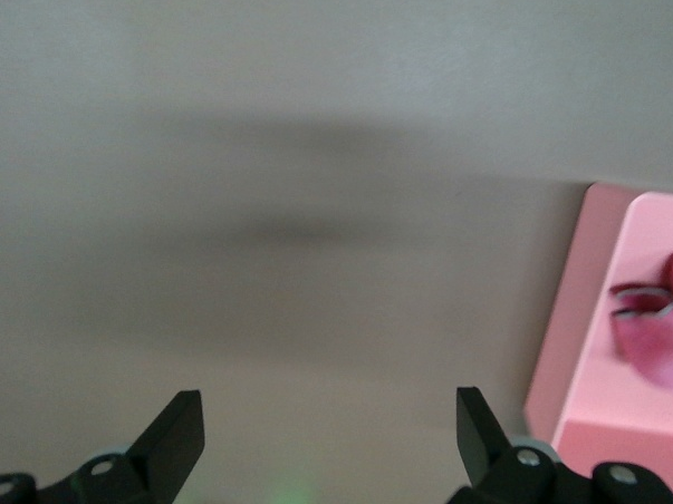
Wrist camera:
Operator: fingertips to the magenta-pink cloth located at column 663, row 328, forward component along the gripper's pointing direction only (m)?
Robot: 0.248 m or so.
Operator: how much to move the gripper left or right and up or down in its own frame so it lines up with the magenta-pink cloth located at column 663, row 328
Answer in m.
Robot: It's 0.311 m to the right and 0.058 m down.
